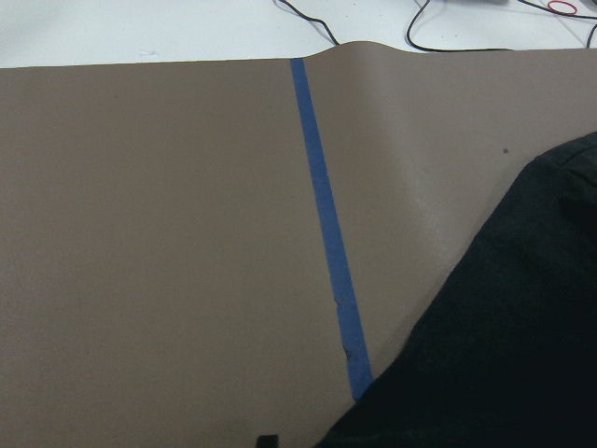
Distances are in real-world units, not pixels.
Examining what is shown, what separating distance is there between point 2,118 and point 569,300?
34.7 cm

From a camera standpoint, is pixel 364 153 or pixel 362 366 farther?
pixel 364 153

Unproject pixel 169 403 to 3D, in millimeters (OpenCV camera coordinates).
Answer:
(-52, 71, 175)

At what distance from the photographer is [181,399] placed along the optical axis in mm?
176

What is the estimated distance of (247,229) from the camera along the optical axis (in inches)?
9.07

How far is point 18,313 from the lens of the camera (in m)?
0.20

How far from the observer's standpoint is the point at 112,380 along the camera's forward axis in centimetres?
18.0

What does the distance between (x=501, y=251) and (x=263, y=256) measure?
12.1cm

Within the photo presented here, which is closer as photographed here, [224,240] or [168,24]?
[224,240]

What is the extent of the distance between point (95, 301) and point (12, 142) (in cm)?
13.7

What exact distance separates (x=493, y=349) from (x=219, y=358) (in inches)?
4.67

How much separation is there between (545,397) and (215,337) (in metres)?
0.14

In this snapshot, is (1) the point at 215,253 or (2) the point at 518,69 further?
(2) the point at 518,69

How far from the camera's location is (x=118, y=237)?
22.5cm

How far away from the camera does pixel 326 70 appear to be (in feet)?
1.06

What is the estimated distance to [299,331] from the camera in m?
0.20

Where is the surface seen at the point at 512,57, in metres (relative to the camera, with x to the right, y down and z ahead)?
(0.170, -0.134, 0.344)

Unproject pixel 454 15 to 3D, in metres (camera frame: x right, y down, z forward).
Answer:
(0.220, -0.299, 0.612)

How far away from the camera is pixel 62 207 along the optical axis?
0.776 ft

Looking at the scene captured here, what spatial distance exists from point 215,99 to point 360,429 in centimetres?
22.7

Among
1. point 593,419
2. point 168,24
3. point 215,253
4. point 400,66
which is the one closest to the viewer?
point 593,419

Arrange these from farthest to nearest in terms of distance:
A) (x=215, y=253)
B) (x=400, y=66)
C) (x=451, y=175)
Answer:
(x=400, y=66) → (x=451, y=175) → (x=215, y=253)

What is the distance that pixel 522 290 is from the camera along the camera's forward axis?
0.678ft
